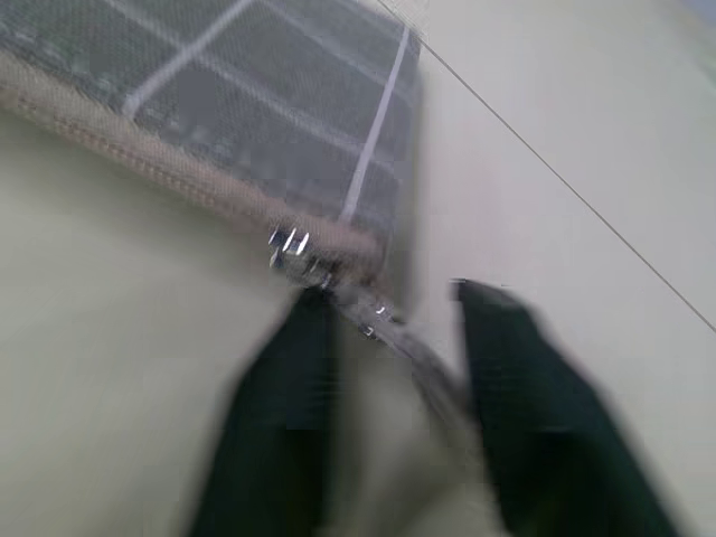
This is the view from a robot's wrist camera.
Taking depth into account, point (284, 228) and point (31, 82) are 51 mm apart.
From the viewpoint of this photo, point (57, 74) is 77 mm away.
From the lens, point (156, 77) is about 89 mm away.
The z-distance from the camera to point (28, 21) is 80 mm.
The z-distance from the camera to point (54, 57) is 79 mm.
